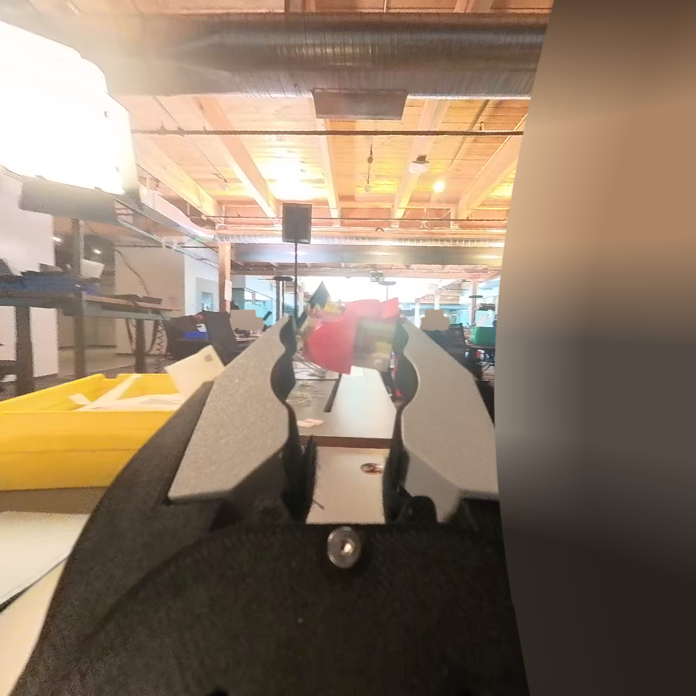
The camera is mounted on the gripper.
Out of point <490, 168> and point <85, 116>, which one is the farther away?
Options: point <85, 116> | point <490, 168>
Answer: point <490, 168>
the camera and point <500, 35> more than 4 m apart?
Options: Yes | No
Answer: No
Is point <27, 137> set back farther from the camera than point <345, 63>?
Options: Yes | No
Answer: No
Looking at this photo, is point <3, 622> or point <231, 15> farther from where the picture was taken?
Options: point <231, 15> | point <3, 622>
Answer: point <231, 15>
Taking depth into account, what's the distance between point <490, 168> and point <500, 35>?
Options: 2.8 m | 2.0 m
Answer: 2.8 m
